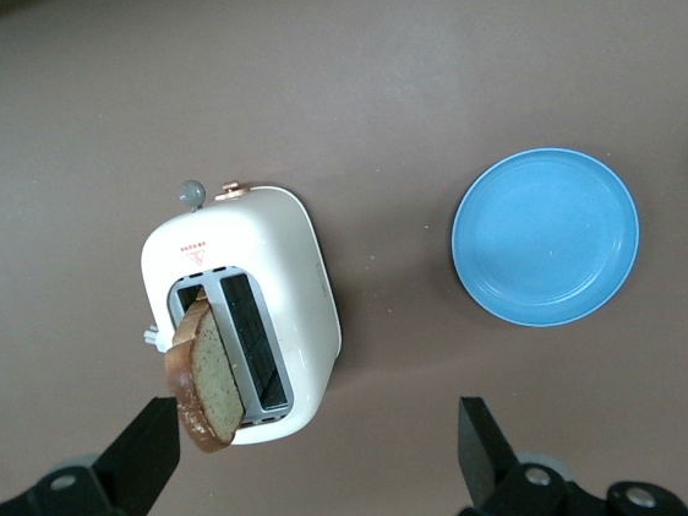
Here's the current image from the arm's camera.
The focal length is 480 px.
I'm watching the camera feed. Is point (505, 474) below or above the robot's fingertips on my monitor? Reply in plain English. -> Point (505, 474) appears below the robot's fingertips in the 2D image.
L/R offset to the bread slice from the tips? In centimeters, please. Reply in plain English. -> Just about 10.5cm left.
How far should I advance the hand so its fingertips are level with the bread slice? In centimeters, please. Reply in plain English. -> The bread slice is 19.6cm ahead.
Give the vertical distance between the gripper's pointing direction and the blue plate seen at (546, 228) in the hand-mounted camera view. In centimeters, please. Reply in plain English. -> Target offset 2.9cm up.
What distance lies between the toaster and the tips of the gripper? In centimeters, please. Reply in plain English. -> Around 25.7cm to the toaster.
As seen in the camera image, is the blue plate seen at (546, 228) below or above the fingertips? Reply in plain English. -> In the camera image, the blue plate seen at (546, 228) is above the fingertips.
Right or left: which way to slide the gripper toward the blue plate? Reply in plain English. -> That's right.
